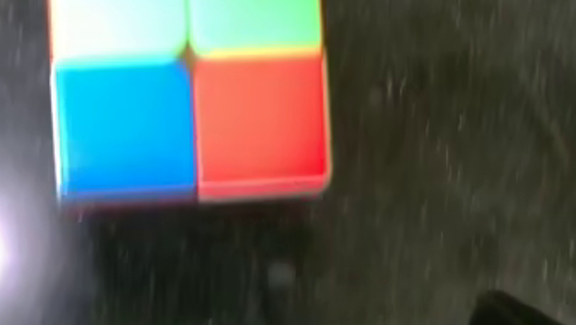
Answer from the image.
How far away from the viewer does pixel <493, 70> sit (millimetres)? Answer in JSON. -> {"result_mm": 168}
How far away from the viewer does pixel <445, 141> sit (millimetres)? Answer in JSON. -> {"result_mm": 165}
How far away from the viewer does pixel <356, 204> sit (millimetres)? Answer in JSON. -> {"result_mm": 160}
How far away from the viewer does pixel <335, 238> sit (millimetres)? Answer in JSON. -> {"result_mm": 159}
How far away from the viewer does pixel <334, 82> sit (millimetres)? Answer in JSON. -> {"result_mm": 158}
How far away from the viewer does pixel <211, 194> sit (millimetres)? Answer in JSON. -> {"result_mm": 102}
